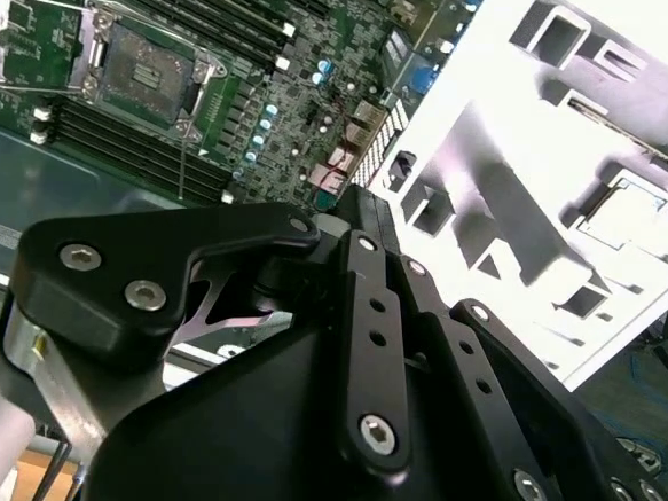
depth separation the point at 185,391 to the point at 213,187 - 12 in
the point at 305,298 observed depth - 4 in
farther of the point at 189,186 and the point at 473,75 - the point at 189,186
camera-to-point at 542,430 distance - 4 in
